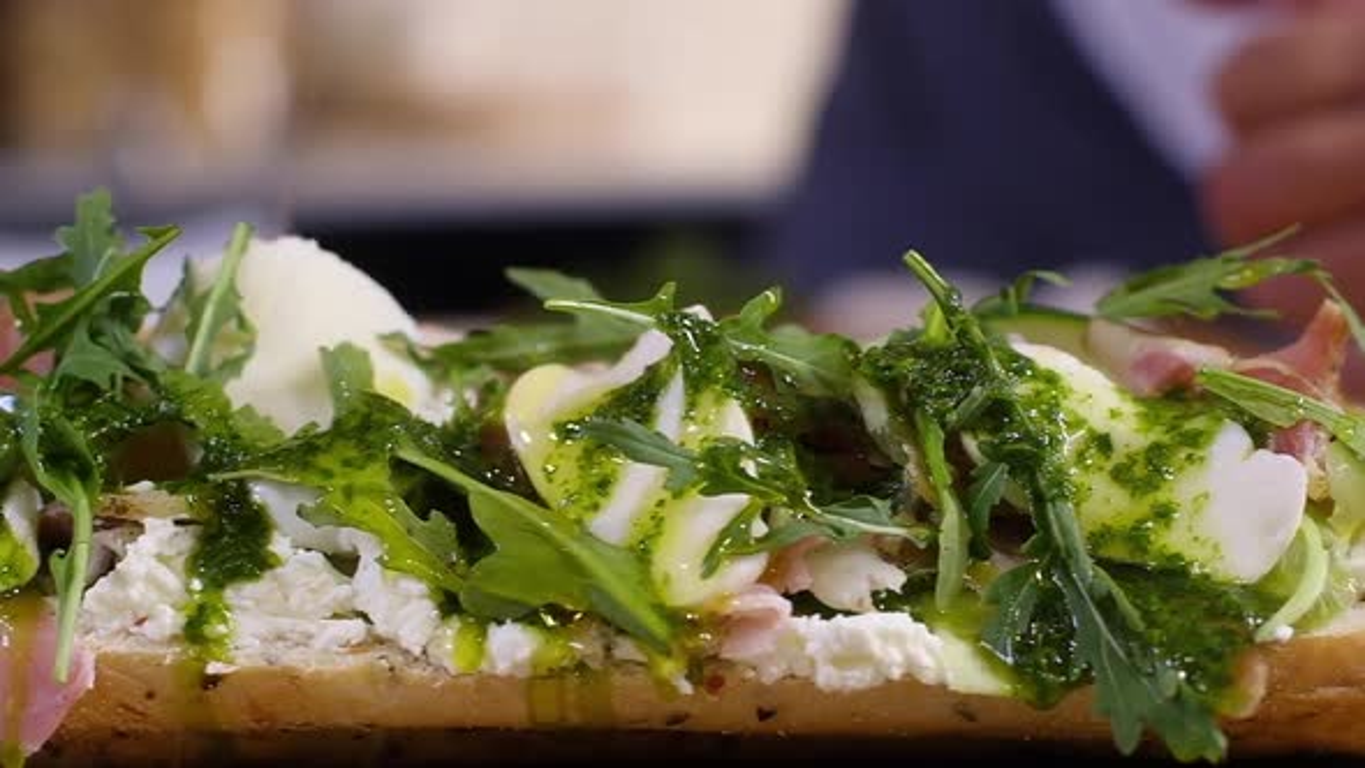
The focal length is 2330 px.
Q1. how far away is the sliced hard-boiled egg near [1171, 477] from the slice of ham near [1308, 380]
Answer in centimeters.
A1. That's roughly 4.3 centimetres.

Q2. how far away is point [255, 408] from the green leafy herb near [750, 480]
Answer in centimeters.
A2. That's roughly 8.7 centimetres.

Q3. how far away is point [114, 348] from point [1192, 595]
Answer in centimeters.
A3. That's roughly 16.5 centimetres.

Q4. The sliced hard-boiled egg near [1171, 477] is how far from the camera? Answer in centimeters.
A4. 32.9 centimetres, roughly.

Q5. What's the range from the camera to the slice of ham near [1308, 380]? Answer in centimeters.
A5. That's 36.0 centimetres.

